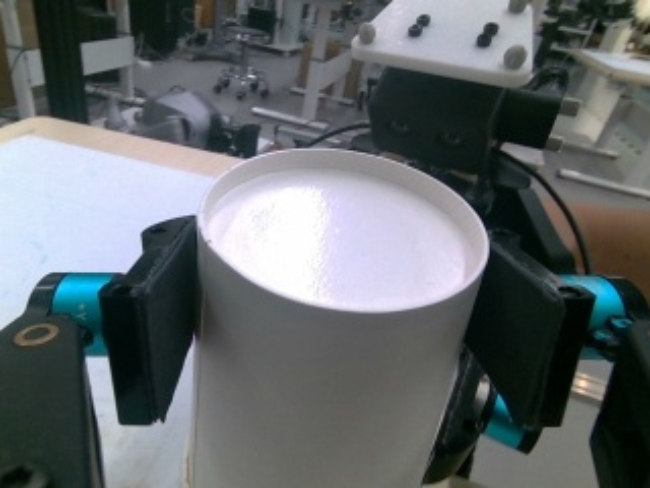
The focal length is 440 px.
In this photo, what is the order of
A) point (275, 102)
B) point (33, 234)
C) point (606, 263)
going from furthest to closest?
1. point (275, 102)
2. point (33, 234)
3. point (606, 263)

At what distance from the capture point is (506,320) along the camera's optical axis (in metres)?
0.09

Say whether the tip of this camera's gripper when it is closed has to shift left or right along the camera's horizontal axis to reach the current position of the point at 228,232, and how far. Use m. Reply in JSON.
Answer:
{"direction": "left", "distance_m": 0.019}

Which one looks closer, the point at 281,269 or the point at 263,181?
the point at 281,269

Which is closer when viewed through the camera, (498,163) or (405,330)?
(405,330)

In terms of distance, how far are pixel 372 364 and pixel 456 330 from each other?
0.061ft

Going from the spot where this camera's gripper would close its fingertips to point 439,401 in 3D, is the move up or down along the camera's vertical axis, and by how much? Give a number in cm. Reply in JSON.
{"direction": "down", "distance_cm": 2.5}

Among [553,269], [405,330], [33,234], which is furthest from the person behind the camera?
[33,234]

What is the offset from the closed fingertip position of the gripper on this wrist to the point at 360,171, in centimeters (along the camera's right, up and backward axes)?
(1.0, 2.7, -0.4)

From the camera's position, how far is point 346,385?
0.260 feet

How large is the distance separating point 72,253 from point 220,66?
3.83 meters

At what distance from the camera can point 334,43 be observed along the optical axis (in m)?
3.02

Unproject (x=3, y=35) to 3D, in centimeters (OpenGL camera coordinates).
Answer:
(-162.2, 105.3, -206.7)

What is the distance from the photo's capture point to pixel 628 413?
0.07m

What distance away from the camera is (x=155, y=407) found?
0.250ft

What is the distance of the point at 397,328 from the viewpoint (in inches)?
2.98

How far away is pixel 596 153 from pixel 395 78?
3.64 meters

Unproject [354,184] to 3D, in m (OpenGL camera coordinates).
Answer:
(0.007, 0.015, -0.112)

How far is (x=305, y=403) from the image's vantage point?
0.265 ft

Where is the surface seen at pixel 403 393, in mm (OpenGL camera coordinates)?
(14, -28, -84)

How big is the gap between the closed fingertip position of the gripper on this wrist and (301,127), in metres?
2.62

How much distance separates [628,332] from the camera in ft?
0.23

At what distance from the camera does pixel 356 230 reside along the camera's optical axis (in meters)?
0.09

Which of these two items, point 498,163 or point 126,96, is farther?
point 126,96

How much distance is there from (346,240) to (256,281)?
0.02 m

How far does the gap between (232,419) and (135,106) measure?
2685 mm

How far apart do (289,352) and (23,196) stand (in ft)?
1.45
